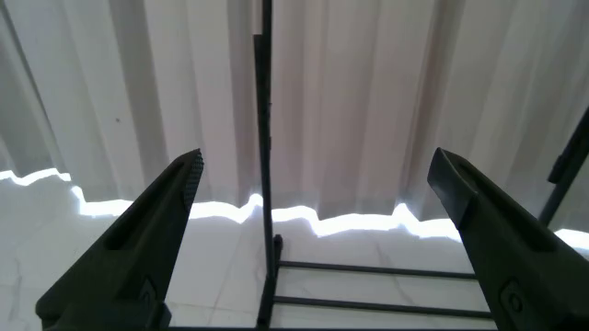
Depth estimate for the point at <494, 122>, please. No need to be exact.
Approximately 101cm.
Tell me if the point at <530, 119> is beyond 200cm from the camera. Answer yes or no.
No.
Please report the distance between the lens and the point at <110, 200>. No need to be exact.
Approximately 129cm.
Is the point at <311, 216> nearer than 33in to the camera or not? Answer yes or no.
No.
